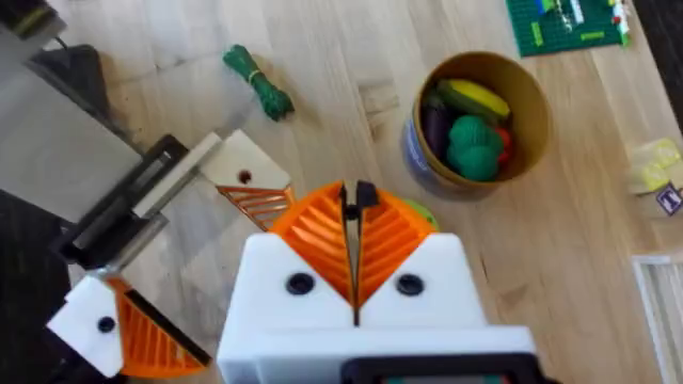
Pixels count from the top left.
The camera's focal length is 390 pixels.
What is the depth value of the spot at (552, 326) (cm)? The distance from the camera to the spot at (552, 326) is 46.6 cm.
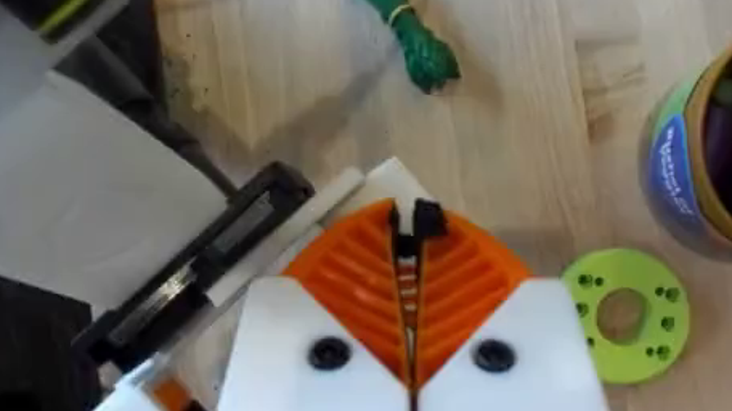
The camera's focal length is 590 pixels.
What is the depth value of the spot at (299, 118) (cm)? The distance from the camera to the spot at (299, 118) is 41.8 cm.
